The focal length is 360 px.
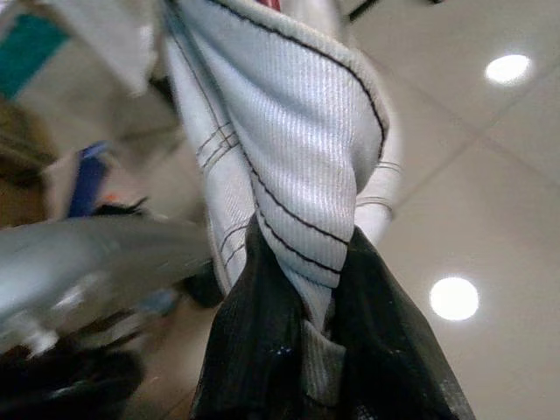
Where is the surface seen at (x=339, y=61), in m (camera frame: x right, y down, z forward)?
(0.010, -0.026, 0.062)

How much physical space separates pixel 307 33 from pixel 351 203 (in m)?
0.03

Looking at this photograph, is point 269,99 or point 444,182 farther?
point 444,182

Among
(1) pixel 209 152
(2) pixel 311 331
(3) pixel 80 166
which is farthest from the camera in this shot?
(3) pixel 80 166

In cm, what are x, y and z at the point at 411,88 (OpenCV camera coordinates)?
(31.5, -28.4, 84.2)

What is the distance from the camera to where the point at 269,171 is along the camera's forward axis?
66 mm

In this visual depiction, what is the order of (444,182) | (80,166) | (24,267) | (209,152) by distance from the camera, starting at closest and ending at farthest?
(209,152)
(24,267)
(444,182)
(80,166)

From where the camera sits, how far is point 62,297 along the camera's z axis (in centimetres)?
29.2

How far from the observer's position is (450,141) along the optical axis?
788 millimetres

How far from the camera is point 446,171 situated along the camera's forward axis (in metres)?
0.77

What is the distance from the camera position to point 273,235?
6.5 centimetres

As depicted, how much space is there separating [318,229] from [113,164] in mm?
1159

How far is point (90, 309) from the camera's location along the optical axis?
12.75 inches

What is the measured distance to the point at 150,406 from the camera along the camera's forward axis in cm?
83.8

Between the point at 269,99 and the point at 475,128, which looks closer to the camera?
the point at 269,99

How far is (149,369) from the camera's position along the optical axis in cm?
86.1

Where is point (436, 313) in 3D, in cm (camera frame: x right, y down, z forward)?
(30.9, 21.0, 69.7)

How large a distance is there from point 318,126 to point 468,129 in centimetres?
84.7

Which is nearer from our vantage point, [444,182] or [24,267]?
[24,267]

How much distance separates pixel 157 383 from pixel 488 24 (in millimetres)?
1159

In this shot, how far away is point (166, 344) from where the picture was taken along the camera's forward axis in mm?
866

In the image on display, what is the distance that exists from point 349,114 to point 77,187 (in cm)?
110.2

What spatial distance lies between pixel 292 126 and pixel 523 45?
976 millimetres
